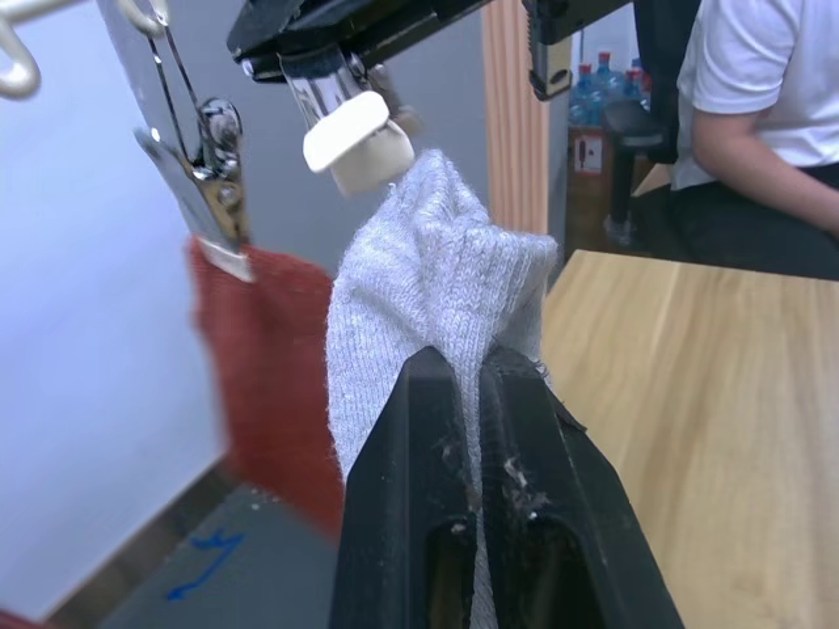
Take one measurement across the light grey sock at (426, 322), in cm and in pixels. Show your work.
Physical size ≈ 4.6 cm
Endpoints: (331, 305), (539, 342)
Size in the image = √((539 − 331)² + (342 − 305)²) = 211 px
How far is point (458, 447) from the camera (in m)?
0.07
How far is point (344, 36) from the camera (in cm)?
13.3
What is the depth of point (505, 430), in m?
0.07
